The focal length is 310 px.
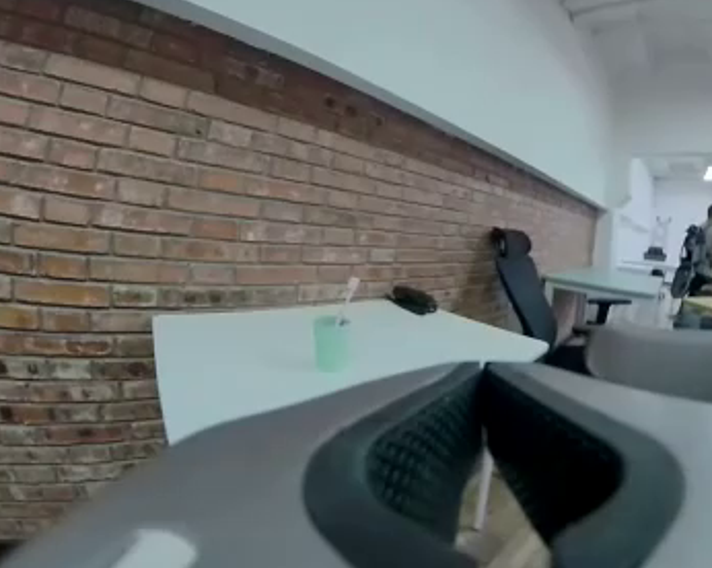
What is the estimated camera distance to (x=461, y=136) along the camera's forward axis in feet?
3.594

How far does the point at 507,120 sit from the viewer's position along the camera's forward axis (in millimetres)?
1134

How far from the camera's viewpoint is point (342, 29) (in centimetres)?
67.7

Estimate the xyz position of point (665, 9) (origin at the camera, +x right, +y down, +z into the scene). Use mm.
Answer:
(2258, -2103, 954)

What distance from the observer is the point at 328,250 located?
98.0 centimetres

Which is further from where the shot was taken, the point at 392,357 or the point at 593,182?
the point at 593,182

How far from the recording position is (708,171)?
2.990m

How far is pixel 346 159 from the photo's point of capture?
36.88 inches

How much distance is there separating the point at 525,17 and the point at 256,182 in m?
1.561

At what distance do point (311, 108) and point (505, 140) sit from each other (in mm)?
861

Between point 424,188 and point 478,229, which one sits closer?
point 424,188

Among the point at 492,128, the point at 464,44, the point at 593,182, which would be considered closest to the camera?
the point at 464,44

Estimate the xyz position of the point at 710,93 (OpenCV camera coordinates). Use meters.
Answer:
(3.202, -1.660, 1.237)

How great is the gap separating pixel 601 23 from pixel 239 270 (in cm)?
316.0

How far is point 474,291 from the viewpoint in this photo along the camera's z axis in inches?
56.16

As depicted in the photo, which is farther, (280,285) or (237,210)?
(280,285)

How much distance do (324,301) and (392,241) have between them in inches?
12.33

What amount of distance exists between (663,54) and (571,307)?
9.174ft

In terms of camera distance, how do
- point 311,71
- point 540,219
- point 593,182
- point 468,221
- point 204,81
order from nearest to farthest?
1. point 204,81
2. point 311,71
3. point 468,221
4. point 540,219
5. point 593,182

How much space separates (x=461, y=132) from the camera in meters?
1.037

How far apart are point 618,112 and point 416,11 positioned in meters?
2.965

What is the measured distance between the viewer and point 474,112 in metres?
1.007

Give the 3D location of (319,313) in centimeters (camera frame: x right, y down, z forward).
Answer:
(-10.2, 8.4, 93.5)
